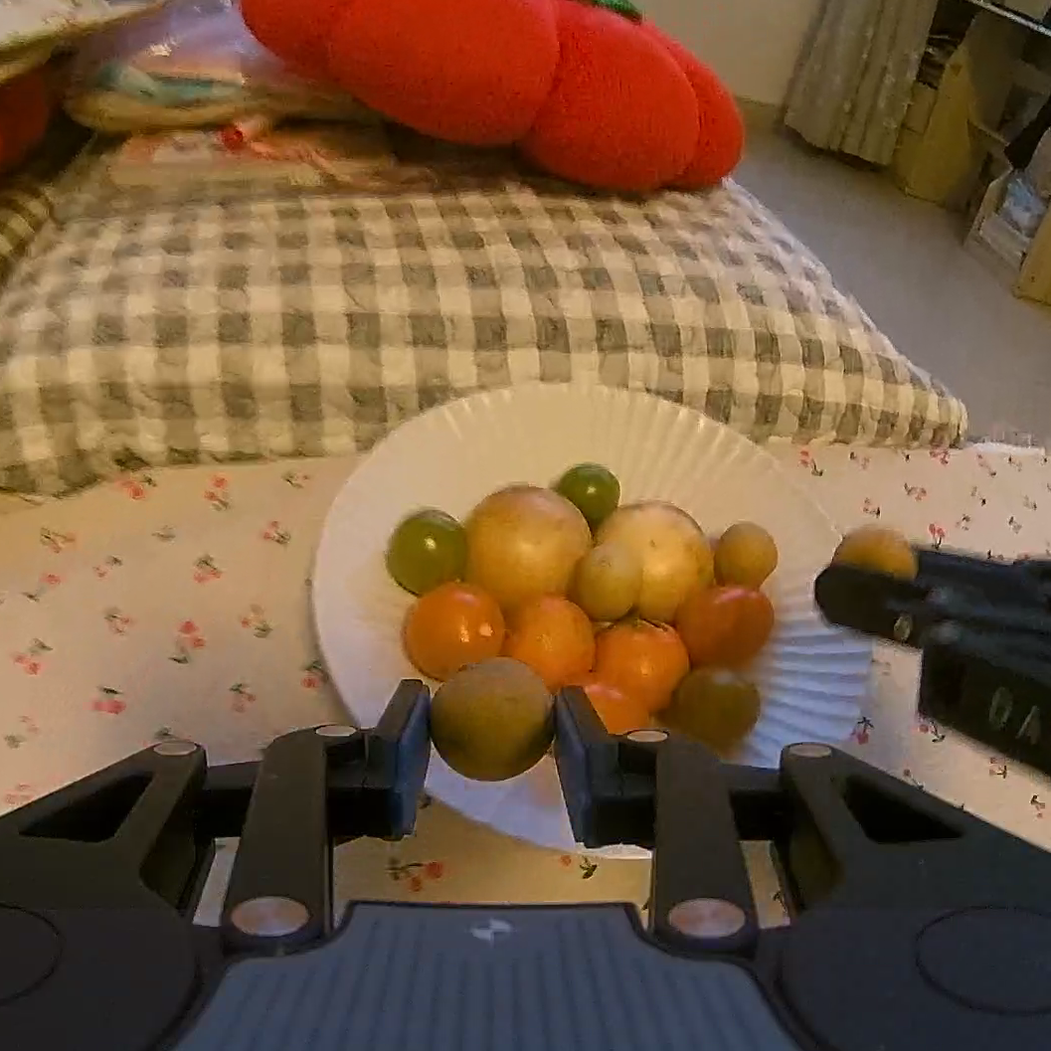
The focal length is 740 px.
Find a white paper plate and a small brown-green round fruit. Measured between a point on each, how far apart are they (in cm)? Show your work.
White paper plate: pixel (711, 447), depth: about 32.6 cm
Small brown-green round fruit: pixel (491, 718), depth: about 14.4 cm
Difference across the image: about 12.6 cm
Depth difference = 32.6 - 14.4 = 18.2 cm
Total distance = sqrt(difference across the image^2 + depth difference^2) = sqrt(12.6^2 + 18.2^2) = 22.1 cm
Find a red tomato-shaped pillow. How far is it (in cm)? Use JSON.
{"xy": [492, 50], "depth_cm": 34.4}
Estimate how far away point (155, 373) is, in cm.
31.2
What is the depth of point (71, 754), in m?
0.243
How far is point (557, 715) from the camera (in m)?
0.144
